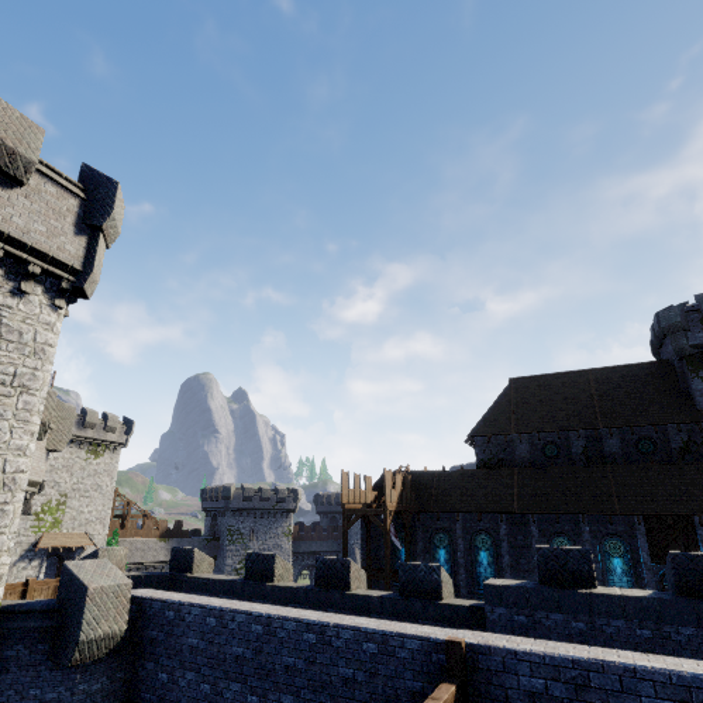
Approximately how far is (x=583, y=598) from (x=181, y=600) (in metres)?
10.5

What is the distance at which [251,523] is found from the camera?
59579 mm

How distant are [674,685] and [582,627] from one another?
3864mm

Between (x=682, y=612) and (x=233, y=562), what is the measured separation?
184 feet

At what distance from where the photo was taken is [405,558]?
3092 cm

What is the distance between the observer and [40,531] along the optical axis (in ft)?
131

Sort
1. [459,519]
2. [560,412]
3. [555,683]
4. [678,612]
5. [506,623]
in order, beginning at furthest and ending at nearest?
[560,412]
[459,519]
[506,623]
[678,612]
[555,683]

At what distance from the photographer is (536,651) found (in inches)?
329

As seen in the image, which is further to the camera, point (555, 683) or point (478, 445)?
point (478, 445)

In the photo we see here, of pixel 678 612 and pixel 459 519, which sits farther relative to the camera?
pixel 459 519

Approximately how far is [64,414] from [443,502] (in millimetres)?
26266

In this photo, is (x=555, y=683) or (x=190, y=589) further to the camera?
(x=190, y=589)

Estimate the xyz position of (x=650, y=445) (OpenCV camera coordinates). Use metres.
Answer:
(20.81, 6.75, 32.73)

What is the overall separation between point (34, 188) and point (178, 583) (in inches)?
577

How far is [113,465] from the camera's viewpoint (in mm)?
47995

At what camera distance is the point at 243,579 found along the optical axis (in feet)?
52.9

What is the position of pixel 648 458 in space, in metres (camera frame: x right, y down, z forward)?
(20.50, 7.56, 32.35)

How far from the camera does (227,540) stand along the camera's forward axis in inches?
2250

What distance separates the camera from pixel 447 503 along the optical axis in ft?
111

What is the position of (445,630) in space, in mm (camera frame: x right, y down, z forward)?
(2027, 6097, 9687)

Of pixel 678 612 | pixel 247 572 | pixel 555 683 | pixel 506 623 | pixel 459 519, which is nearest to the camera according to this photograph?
pixel 555 683

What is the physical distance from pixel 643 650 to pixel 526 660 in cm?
419

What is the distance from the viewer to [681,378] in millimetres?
34117
